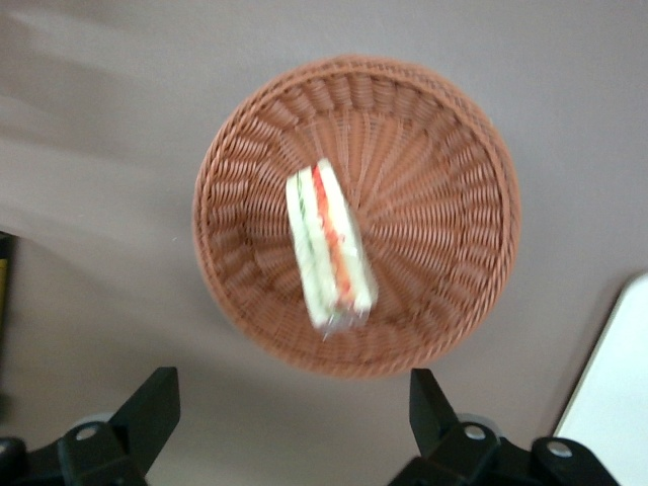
Prompt: i need the depth for the surface at (454, 163)
Response: About 36.9 cm.

Prompt: Distance of the tray at (620, 406) from the lens?
Response: About 43.3 cm.

Prompt: Tell me whether the sandwich at (329, 248) is closer to the camera than the basket at (446, 182). Answer yes or no.
Response: Yes.

Prompt: Determine the distance from the sandwich at (329, 248) to the tray at (620, 406).
Response: About 38.6 cm.

Prompt: What distance is there between the basket at (446, 182) and the surface at (67, 285)?
Response: About 42.3 cm.

Prompt: Find the distance between the surface at (67, 285) and the camera.
Response: About 43.8 cm.

